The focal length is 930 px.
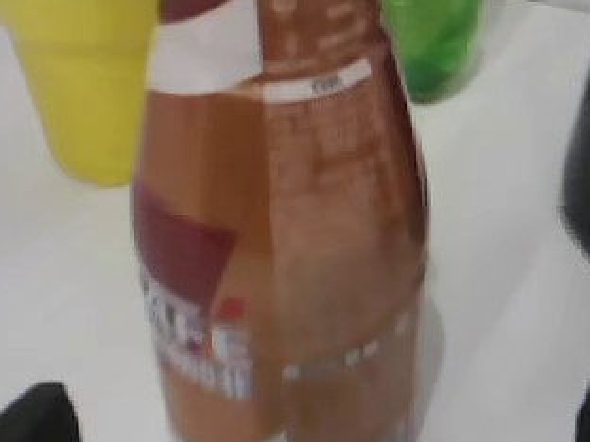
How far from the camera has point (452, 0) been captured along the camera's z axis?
0.301 metres

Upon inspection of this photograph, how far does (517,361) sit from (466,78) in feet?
0.434

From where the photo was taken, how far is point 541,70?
0.314 metres

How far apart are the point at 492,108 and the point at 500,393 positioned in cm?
12.4

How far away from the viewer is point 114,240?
0.262 metres

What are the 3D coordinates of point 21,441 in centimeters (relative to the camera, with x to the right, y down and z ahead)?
(-2.9, 2.4, 10.1)

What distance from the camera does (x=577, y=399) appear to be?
20.0 centimetres

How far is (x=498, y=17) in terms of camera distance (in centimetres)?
34.3

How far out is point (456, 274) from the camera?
238 millimetres

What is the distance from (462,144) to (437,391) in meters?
0.103

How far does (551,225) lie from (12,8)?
0.157m

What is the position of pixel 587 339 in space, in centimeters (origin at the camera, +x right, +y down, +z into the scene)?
(6.9, 2.8, 21.5)

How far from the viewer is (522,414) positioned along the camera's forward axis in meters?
0.197

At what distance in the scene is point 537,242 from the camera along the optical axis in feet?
0.803

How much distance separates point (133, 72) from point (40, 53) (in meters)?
0.026

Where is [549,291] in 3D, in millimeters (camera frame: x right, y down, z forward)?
(64, 18, 228)

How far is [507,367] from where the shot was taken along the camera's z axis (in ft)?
0.683
